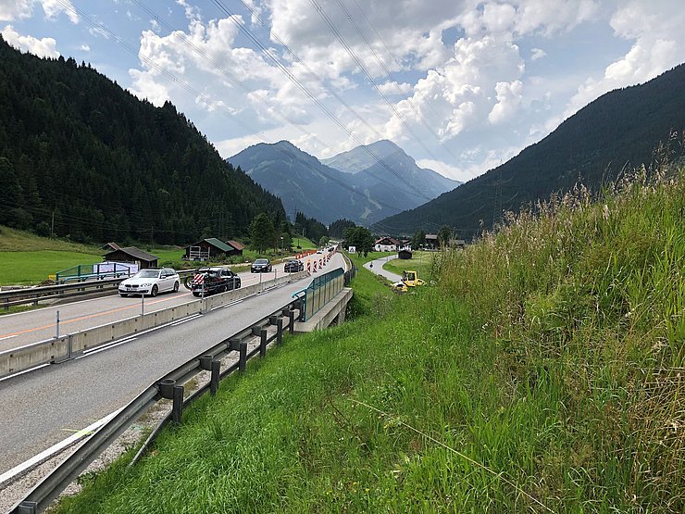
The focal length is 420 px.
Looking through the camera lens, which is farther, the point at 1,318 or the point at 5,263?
the point at 5,263

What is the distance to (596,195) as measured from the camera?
5.46 meters

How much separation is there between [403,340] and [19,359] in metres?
9.22

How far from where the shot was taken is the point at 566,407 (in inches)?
120

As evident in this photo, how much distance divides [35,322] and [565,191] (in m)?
19.2

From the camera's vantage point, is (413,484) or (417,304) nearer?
(413,484)

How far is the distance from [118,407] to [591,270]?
7.87 meters

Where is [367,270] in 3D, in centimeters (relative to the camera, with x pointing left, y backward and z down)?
(-361, -6134, 205)

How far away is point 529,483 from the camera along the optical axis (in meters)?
2.59

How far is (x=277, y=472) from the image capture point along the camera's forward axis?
3.93m

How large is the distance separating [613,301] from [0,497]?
6.69 meters

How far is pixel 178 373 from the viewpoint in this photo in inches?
257

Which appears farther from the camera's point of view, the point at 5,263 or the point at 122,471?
the point at 5,263

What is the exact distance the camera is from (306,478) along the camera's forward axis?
12.0 feet

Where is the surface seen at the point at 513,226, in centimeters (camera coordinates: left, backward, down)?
(-280, -683, -50)

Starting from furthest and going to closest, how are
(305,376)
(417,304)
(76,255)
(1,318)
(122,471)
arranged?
(76,255) > (1,318) > (417,304) > (305,376) > (122,471)

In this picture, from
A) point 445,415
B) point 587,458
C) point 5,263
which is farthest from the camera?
point 5,263

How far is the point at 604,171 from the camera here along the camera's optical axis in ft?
20.3

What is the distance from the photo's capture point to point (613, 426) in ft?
8.65

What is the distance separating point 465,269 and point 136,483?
5909 mm

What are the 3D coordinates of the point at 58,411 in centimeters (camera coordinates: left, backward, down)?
(506, -742, 276)

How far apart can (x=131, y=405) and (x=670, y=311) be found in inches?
222

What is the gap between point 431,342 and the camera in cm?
526
